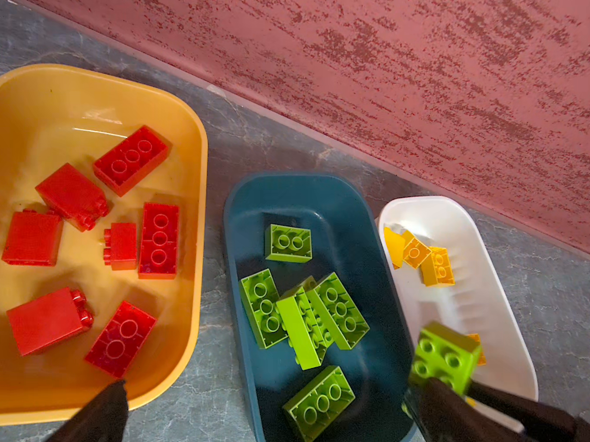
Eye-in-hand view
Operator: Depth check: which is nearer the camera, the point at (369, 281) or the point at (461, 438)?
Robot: the point at (461, 438)
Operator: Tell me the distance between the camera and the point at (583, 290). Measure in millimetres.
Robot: 581 millimetres
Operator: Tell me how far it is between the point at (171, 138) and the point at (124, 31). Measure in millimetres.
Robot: 169 millimetres
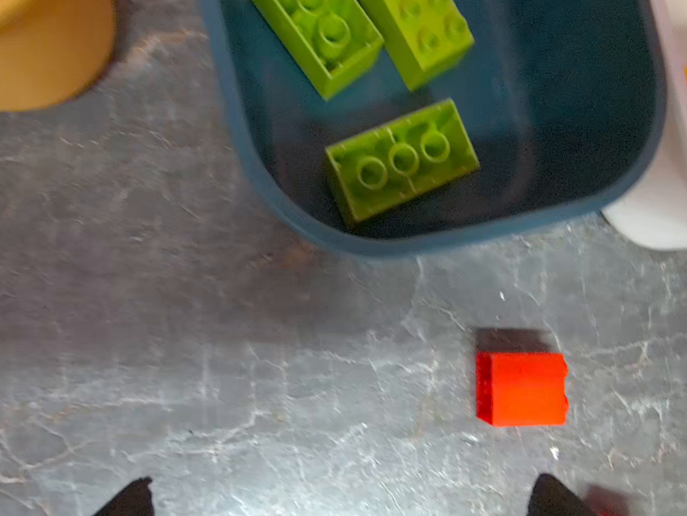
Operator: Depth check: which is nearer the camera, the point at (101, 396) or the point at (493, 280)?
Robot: the point at (101, 396)
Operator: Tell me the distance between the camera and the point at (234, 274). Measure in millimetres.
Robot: 178 millimetres
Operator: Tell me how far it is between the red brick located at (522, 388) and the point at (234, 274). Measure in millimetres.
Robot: 145 millimetres
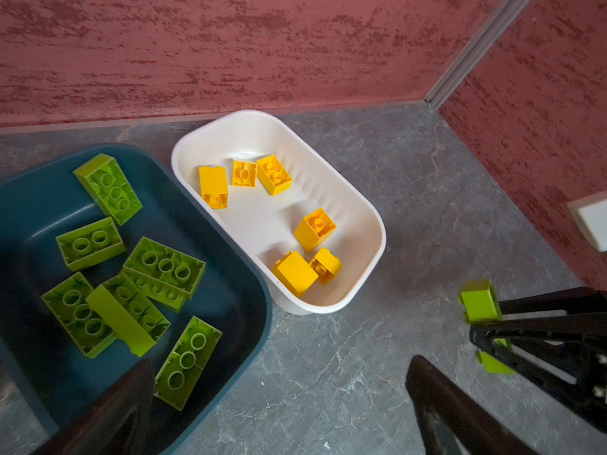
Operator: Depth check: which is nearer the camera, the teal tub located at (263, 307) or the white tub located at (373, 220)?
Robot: the teal tub
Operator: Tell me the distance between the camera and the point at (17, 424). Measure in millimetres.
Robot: 177 millimetres
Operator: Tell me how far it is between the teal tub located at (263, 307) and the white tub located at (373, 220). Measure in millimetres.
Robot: 171 millimetres
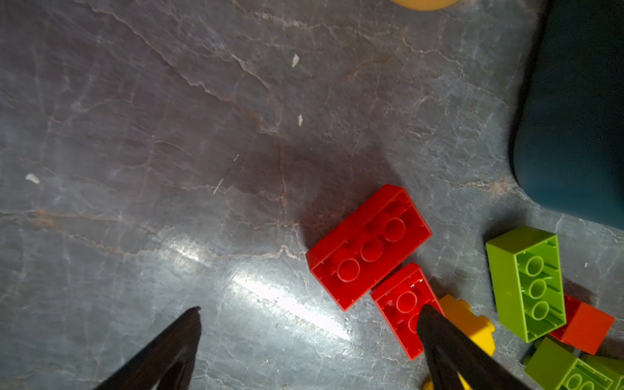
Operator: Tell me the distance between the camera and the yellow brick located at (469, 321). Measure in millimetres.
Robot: 135 millimetres
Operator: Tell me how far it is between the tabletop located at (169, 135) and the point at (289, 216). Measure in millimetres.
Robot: 76 millimetres
